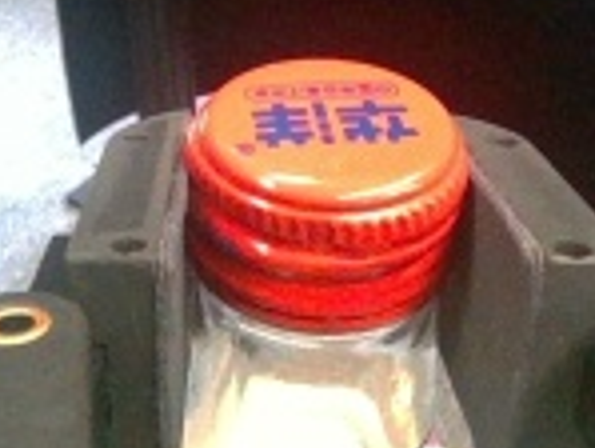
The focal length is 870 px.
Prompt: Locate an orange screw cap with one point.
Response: (x=329, y=150)

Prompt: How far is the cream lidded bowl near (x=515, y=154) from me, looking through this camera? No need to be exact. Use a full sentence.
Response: I can't see the cream lidded bowl here.

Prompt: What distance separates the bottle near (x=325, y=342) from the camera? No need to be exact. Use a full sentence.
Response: The depth of the bottle near (x=325, y=342) is 9 cm.

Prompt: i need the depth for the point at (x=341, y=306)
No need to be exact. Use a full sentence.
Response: Measured from the camera, the point at (x=341, y=306) is 9 cm away.

